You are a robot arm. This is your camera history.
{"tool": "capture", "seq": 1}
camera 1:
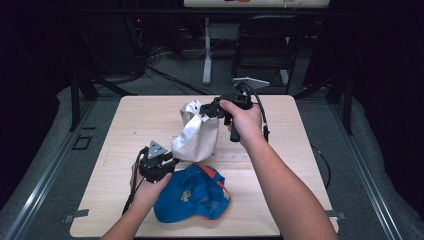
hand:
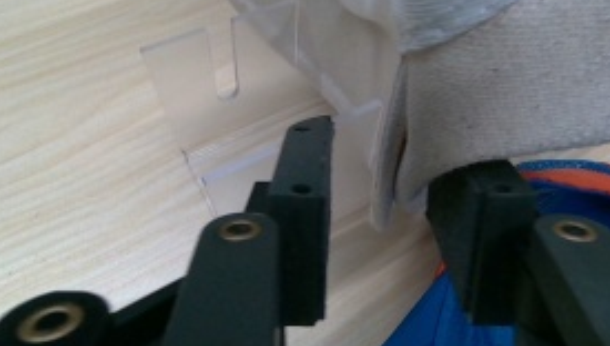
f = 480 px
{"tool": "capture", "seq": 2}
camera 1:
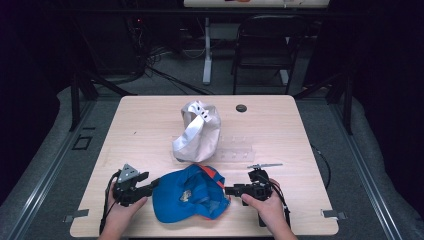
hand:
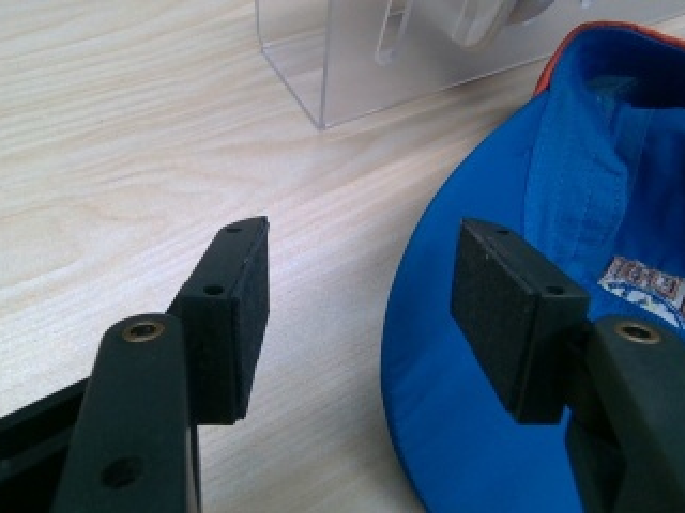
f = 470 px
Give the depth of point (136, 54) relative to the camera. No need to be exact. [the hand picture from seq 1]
28 cm
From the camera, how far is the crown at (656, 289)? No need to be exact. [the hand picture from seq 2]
17 cm
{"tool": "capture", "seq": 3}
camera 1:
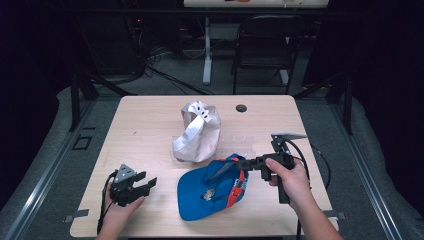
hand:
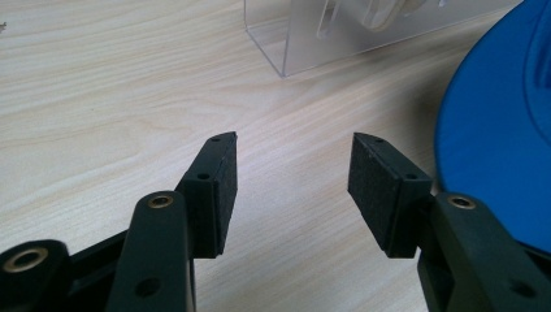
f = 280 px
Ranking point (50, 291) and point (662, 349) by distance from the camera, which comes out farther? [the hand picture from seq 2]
point (50, 291)
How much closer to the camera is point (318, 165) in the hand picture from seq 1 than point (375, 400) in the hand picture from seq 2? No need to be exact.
5 cm
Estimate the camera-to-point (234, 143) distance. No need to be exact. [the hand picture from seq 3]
11 cm
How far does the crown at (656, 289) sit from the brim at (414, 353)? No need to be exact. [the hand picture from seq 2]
10 cm
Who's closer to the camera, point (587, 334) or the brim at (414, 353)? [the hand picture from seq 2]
point (587, 334)
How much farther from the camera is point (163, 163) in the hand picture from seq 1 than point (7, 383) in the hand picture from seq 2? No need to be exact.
10 cm
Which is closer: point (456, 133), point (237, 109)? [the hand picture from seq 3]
point (456, 133)
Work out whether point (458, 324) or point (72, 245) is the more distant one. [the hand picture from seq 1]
point (72, 245)
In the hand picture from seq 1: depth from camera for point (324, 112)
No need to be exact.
25 cm
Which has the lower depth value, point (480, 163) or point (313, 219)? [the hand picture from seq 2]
point (480, 163)
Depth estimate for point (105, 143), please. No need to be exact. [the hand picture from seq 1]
24 cm
